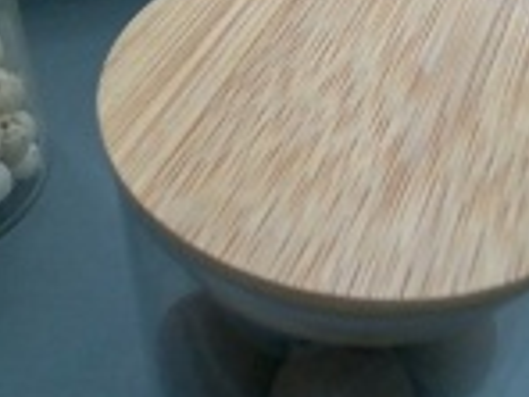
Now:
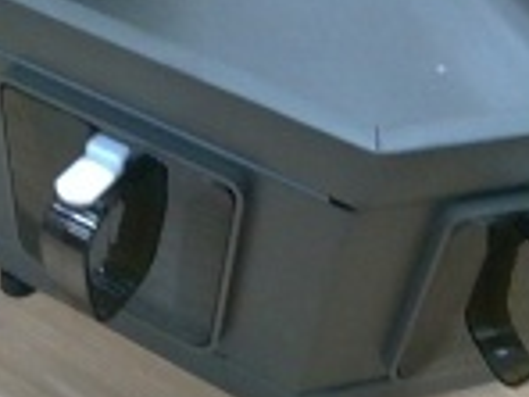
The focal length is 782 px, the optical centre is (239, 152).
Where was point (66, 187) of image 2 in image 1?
out of view
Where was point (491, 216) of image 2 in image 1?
out of view
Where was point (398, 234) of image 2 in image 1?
out of view
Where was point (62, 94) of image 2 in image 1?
out of view
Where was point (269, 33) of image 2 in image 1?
out of view
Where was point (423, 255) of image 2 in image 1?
out of view
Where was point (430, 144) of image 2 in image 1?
out of view
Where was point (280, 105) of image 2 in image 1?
out of view
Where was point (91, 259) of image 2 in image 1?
out of view
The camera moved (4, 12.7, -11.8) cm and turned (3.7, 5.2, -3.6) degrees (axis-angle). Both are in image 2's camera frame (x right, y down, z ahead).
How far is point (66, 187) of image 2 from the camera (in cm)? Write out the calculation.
Match in image 1: out of view, so can't triangulate
Depth by eye ≈ 20.3 cm
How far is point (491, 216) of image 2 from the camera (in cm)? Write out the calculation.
Match in image 1: out of view, so can't triangulate
Depth by eye ≈ 19.9 cm
